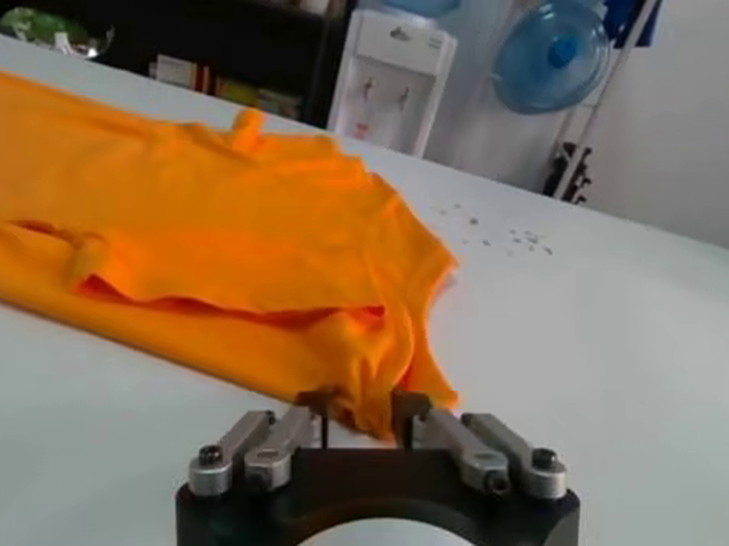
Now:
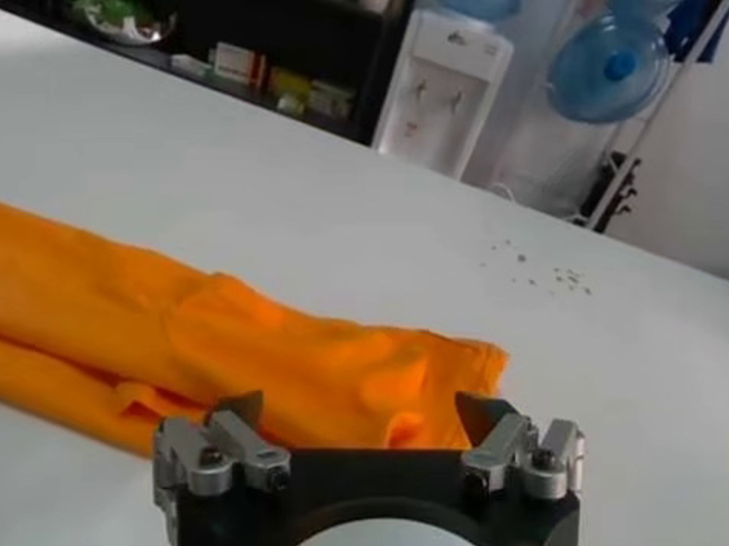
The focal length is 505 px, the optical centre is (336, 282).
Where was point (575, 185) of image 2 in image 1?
[530, 178]
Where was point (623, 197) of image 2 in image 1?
[578, 187]
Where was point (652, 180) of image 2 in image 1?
[605, 167]
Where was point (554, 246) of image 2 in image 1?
[509, 210]
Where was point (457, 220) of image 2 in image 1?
[401, 187]
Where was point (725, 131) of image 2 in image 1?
[668, 116]
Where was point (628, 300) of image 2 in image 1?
[593, 259]
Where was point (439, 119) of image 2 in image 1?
[388, 118]
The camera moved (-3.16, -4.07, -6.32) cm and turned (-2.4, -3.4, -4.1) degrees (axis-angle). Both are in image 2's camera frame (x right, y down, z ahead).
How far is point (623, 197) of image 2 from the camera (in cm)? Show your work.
Match in image 1: (578, 187)
Lens distortion: small
With the camera's turn undone = (578, 187) rotated by (2.4, 3.4, 4.1) degrees = (625, 181)
Shift in y = 181 - 197 = -16 px
Pixels from centre = 181 - 282 = -101 px
Depth = (focal length * move down - pixels from centre * move ahead) / shift = (505 * (-4.07) - (-101) * (-6.32)) / (-16) = (-2055.35 - 638.32) / (-16) = -2693.67 / (-16) = 168.4 cm
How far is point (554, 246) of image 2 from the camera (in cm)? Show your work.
Match in image 1: (509, 210)
Lens distortion: small
With the camera's turn undone = (509, 210) rotated by (2.4, 3.4, 4.1) degrees = (550, 200)
Shift in y = 200 - 246 = -46 px
Pixels from centre = 200 - 282 = -82 px
Depth = (focal length * move down - pixels from centre * move ahead) / shift = (505 * (-4.07) - (-82) * (-6.32)) / (-46) = (-2055.35 - 518.24) / (-46) = -2573.59 / (-46) = 55.9 cm
